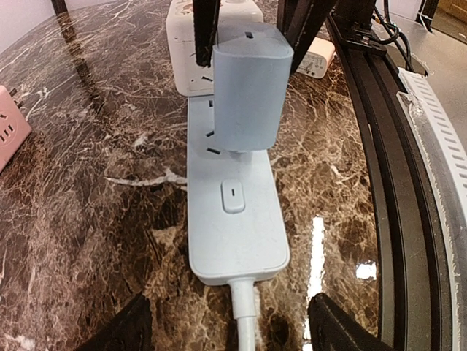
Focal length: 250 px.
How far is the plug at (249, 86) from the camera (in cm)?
8.6
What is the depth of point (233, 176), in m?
0.124
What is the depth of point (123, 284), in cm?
11.9
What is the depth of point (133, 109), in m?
0.201
